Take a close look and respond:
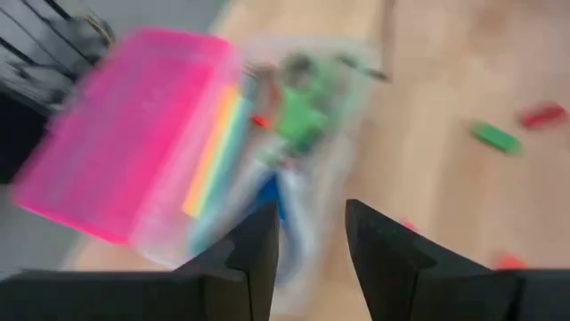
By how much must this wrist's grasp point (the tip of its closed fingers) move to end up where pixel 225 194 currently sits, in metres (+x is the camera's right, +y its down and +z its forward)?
(-0.058, 0.006, 0.116)

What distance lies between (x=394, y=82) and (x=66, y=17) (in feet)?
9.68

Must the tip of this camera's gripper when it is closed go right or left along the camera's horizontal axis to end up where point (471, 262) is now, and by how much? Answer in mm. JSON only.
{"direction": "right", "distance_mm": 30}

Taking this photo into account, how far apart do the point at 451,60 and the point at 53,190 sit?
0.52 m

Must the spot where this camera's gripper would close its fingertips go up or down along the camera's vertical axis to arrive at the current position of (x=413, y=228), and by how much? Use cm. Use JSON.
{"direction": "down", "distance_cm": 5.7}

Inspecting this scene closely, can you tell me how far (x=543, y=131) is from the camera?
0.34 metres

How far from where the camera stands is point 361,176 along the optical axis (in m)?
0.38

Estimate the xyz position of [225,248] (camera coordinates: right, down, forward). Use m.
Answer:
(-0.015, 0.020, 0.069)

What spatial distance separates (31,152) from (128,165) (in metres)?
2.08

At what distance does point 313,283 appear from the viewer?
0.33 metres

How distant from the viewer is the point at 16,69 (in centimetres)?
224.4

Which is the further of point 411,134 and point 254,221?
point 411,134

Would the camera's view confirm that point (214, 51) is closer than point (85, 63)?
Yes

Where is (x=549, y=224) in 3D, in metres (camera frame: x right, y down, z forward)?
(0.275, 0.064, 0.298)

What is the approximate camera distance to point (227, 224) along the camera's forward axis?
21.4 centimetres

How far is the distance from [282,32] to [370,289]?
0.995ft

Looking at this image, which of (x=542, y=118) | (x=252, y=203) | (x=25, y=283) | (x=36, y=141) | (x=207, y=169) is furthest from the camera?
(x=36, y=141)

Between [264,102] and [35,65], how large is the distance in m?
2.77

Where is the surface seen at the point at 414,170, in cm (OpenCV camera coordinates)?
(16.0, 1.0, 36.1)

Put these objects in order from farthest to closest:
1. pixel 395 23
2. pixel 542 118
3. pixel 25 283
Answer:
pixel 395 23 → pixel 542 118 → pixel 25 283

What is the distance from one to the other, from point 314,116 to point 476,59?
32.9 centimetres

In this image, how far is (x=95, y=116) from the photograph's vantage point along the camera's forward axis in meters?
0.29

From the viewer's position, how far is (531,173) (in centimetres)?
32.5

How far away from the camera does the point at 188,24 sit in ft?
6.67

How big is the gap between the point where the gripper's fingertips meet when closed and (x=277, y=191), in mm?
112

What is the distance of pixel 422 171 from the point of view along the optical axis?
1.174ft

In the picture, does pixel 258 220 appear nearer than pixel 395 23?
Yes
